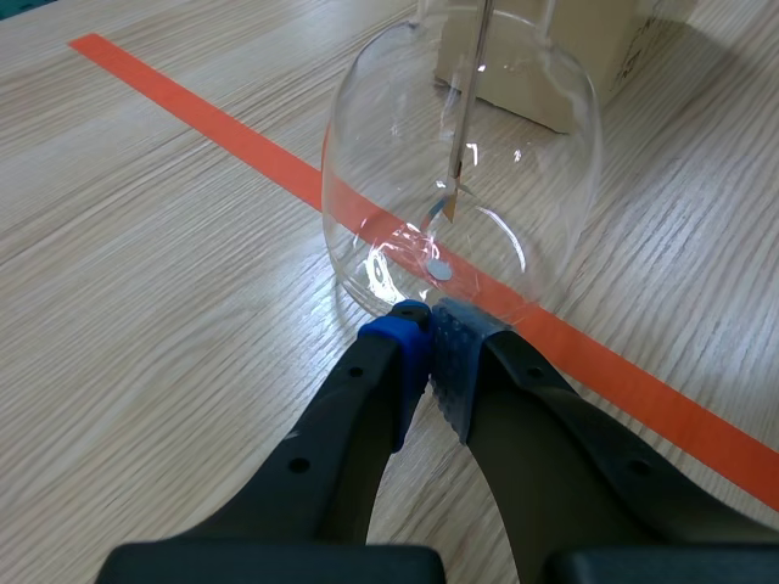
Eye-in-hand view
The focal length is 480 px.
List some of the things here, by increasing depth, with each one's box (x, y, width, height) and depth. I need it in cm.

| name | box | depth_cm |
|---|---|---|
| orange tape strip | [71, 34, 708, 477] | 16.1 |
| cardboard box | [436, 0, 260, 133] | 21.4 |

